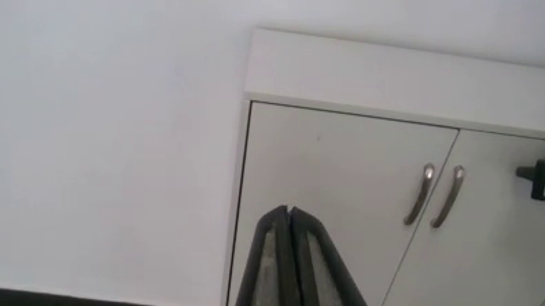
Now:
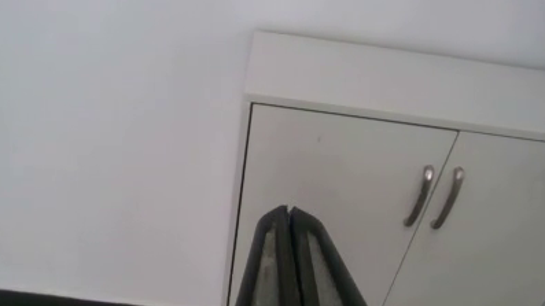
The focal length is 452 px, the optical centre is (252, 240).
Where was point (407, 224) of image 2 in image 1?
[406, 223]
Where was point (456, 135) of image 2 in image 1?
[457, 133]
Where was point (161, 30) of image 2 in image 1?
[160, 28]
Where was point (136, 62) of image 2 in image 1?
[135, 60]
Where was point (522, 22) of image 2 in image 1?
[522, 20]
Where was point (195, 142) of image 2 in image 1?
[194, 140]
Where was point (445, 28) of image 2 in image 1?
[445, 26]
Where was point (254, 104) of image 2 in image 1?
[254, 103]
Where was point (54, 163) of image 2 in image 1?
[53, 162]
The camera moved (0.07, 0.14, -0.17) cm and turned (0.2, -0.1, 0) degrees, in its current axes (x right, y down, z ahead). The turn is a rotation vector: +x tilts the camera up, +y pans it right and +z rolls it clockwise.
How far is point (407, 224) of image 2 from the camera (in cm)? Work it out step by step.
Same point in image 1: (406, 223)
Lens distortion: small
Corrected for the turn = (406, 223) rotated by (-0.2, 0.1, 0) degrees = (407, 225)
Shift in y = 225 − 224 = 1 px, too small to triangulate
Depth by eye ≈ 57.6 cm
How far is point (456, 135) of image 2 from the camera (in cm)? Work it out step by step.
Same point in image 1: (457, 133)
Lens distortion: small
Corrected for the turn = (457, 133) rotated by (-0.2, 0.1, 0) degrees = (458, 135)
Shift in x = 458 − 456 = 2 px, too small to triangulate
Depth by eye ≈ 50.4 cm
